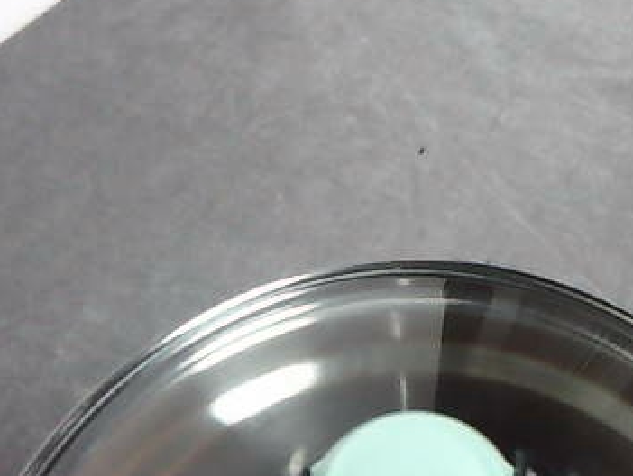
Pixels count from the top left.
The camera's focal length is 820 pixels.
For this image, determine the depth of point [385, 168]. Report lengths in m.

The depth is 0.45 meters.

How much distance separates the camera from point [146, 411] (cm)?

Point [146, 411] sits about 17 centimeters away.

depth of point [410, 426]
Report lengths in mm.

116 millimeters, roughly.

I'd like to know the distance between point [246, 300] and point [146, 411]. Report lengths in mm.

Estimated: 32 millimeters.

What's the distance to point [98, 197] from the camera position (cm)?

Approximately 45 centimeters.

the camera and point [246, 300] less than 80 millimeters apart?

No.

